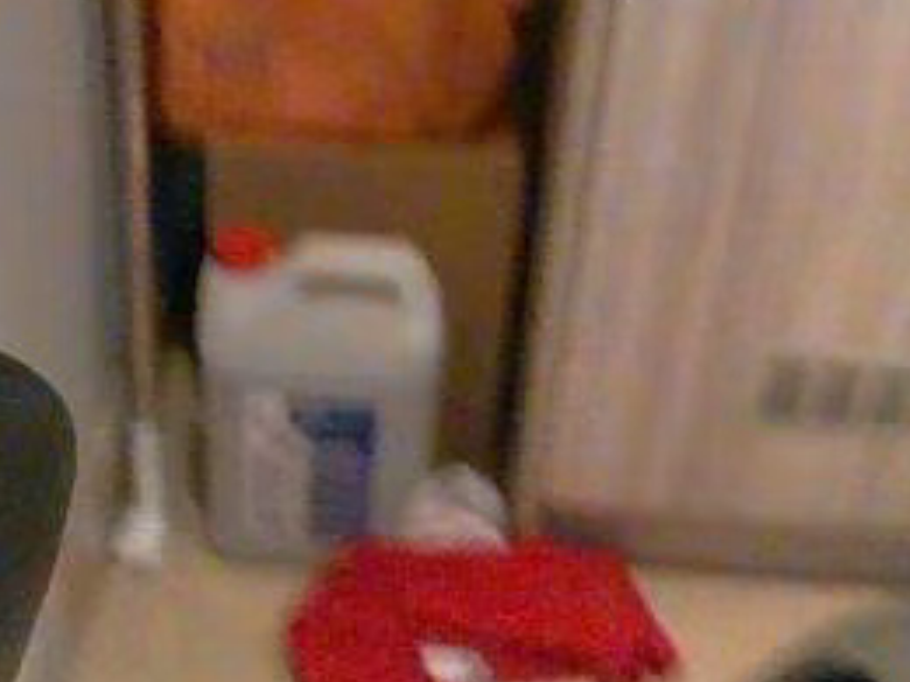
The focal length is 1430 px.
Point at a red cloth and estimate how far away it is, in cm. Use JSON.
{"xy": [477, 620], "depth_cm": 98.2}
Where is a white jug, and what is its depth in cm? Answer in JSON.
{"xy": [316, 389], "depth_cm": 95.3}
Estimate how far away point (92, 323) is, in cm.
98.2
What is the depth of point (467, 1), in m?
0.90
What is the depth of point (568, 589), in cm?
100.2
